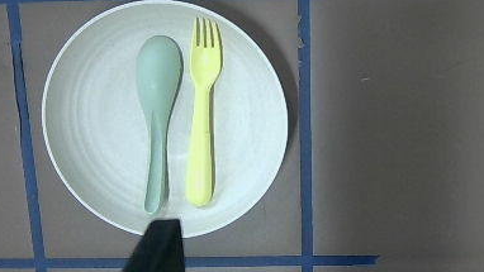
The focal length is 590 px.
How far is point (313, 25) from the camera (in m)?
0.487
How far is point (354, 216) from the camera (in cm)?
51.9
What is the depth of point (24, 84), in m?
0.501
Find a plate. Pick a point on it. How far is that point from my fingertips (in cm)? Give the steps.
Where the fingertips would meet: pixel (359, 231), depth ≈ 15.9 cm
Plate: pixel (94, 127), depth ≈ 50.2 cm
Forward = object depth − fingertip depth = 50.2 − 15.9 = 34.3 cm
Right of the fingertips ≈ -20.0 cm
Down from the fingertips ≈ -0.5 cm
Distance = √(forward² + right² + down²) = √(34.3² + (-20.0)² + (-0.5)²) = 39.7 cm
